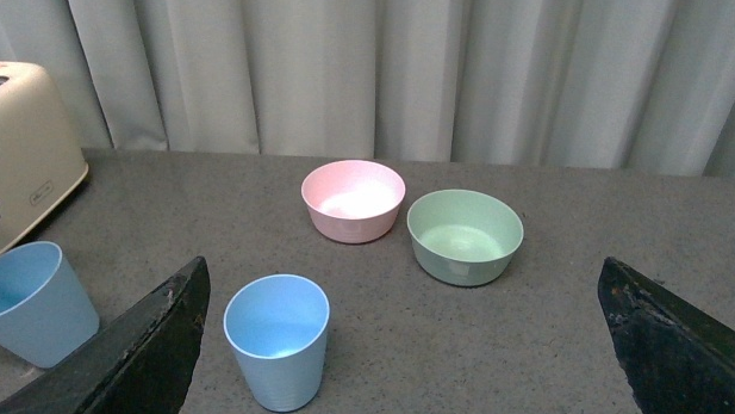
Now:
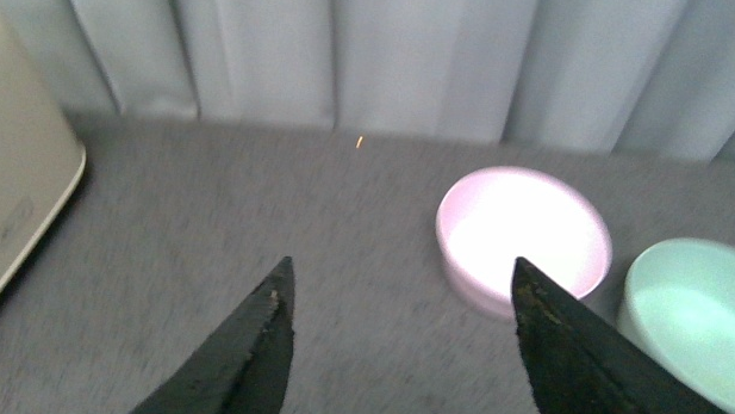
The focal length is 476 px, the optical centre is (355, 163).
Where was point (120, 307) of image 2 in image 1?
[102, 244]
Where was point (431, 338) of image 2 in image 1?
[295, 252]
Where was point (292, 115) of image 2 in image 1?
[230, 145]
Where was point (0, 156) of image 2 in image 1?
[39, 149]
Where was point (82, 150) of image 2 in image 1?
[86, 164]
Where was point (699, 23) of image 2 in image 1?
[479, 73]
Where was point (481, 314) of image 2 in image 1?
[330, 240]
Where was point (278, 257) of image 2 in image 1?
[207, 219]
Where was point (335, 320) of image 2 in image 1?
[237, 246]
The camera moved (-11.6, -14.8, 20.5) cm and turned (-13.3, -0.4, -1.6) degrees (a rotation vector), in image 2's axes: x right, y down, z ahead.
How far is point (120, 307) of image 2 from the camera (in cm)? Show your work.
In image 1: (102, 244)
Lens distortion: small
Corrected for the turn = (102, 244) rotated by (13.3, 0.4, 1.6) degrees = (108, 126)
Shift in y = 126 − 307 = -181 px
Pixels from centre = 126 − 163 = -37 px
Depth = (focal length × move down − pixels from centre × move ahead) / shift = (476 × (-14.8) − (-37) × 20.5) / (-181) = (-7044.8 − (-758.5)) / (-181) = -6286.3 / (-181) = 34.7 cm
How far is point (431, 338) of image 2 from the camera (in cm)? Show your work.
In image 1: (295, 252)
Lens distortion: small
Corrected for the turn = (295, 252) rotated by (13.3, 0.4, 1.6) degrees = (298, 139)
Shift in y = 139 − 338 = -199 px
Pixels from centre = 139 − 163 = -24 px
Depth = (focal length × move down − pixels from centre × move ahead) / shift = (476 × (-14.8) − (-24) × 20.5) / (-199) = (-7044.8 − (-492)) / (-199) = -6552.8 / (-199) = 32.9 cm
